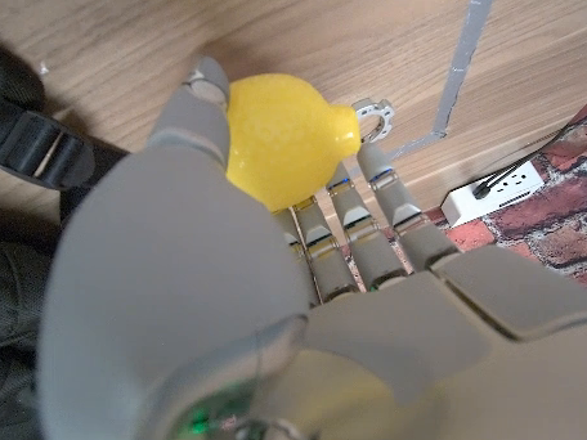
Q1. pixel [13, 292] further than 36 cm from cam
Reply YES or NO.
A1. NO

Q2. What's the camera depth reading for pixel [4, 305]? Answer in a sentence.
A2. Measured from the camera, pixel [4, 305] is 17.3 cm away.

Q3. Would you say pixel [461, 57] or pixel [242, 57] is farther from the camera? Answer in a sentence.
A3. Of pixel [461, 57] and pixel [242, 57], the one with the larger depth is pixel [461, 57].

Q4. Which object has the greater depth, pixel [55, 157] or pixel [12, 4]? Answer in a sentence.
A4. Of pixel [55, 157] and pixel [12, 4], the one sitting further away is pixel [55, 157].

